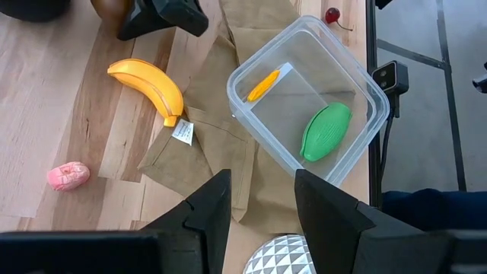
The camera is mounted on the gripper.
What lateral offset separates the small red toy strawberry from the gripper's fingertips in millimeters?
133 millimetres right or so.
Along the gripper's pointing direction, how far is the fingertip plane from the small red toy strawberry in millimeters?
The small red toy strawberry is 357 millimetres ahead.
